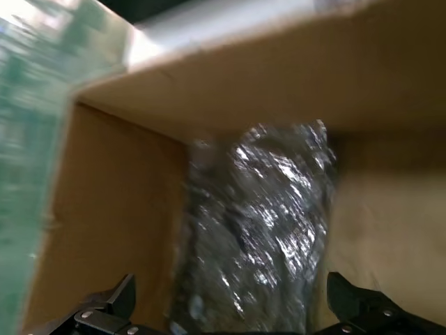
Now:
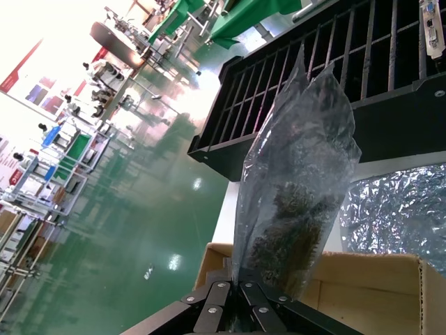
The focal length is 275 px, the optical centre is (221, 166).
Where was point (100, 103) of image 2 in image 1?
out of view
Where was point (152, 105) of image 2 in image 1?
out of view
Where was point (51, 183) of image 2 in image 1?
out of view
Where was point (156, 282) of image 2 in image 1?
hidden
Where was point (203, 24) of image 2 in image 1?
out of view
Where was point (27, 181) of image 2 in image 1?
out of view
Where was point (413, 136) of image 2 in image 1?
out of view
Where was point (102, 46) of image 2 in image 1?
out of view
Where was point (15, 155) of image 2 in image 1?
out of view
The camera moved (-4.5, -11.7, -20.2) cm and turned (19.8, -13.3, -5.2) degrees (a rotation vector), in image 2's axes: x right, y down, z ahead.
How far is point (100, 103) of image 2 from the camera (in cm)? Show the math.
In image 1: out of view, so can't triangulate
Depth ~ 445.0 cm
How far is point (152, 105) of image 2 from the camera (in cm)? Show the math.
In image 1: out of view, so can't triangulate
Depth ~ 536.8 cm
